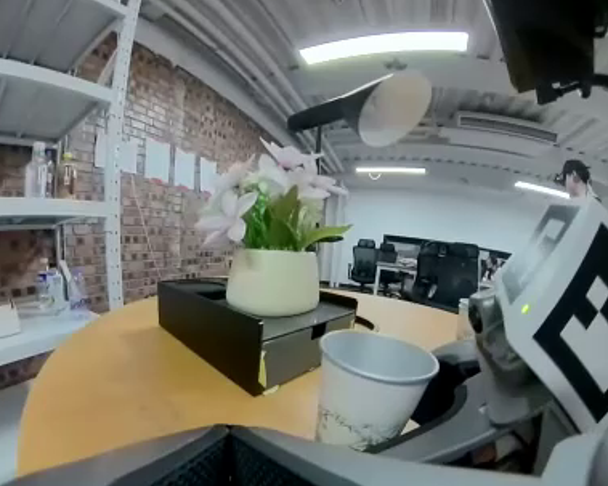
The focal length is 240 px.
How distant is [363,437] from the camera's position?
0.369 feet

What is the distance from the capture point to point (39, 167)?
463 mm

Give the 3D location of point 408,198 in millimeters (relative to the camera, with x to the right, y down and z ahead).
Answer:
(2068, -920, 5043)

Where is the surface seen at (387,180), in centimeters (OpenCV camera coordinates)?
(169.6, -127.6, 517.4)

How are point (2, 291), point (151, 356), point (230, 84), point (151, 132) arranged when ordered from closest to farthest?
point (151, 356)
point (2, 291)
point (151, 132)
point (230, 84)

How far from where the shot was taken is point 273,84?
2442 millimetres

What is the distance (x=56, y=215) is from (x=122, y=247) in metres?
0.850

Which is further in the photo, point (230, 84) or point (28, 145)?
point (230, 84)

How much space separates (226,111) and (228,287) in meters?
2.476

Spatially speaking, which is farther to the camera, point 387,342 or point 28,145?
point 28,145

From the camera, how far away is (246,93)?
2597 millimetres

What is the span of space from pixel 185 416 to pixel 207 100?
2.447 metres

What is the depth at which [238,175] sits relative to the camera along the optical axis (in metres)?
0.278

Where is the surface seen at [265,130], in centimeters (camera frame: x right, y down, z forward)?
(-41.1, -141.0, 301.4)

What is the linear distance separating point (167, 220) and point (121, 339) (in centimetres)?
153.1

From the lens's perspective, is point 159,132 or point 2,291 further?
point 159,132

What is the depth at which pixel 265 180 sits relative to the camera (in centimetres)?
25.7

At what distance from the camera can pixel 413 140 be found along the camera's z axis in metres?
3.765

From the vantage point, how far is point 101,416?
11.4cm

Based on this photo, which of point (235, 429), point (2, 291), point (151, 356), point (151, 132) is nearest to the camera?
point (235, 429)

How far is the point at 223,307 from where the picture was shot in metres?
0.225

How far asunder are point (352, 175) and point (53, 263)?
5378 mm

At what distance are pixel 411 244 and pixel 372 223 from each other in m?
0.873
